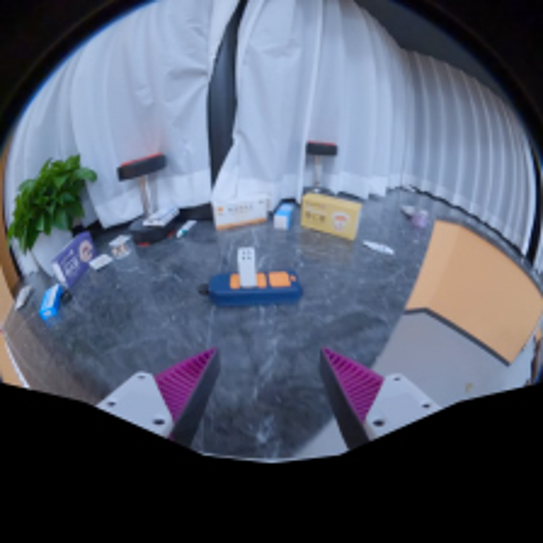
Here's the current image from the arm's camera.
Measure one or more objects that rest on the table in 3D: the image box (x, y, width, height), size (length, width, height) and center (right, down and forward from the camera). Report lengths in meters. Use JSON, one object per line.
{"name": "blue power strip", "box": [208, 272, 95, 33], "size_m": [0.166, 0.047, 0.035], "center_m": [-0.030, 0.036, 0.387]}

